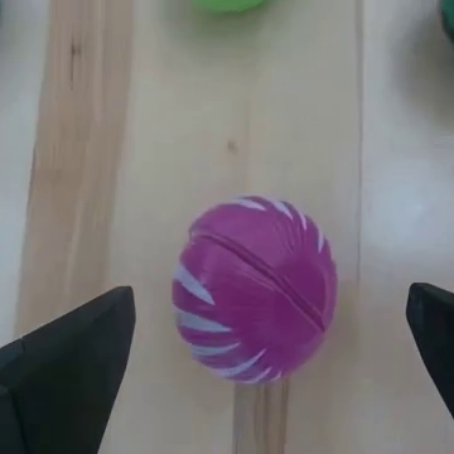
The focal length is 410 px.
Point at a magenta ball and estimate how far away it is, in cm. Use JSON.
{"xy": [255, 271], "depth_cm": 10.6}
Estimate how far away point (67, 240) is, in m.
0.162
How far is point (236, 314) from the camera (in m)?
0.106
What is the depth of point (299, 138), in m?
0.155
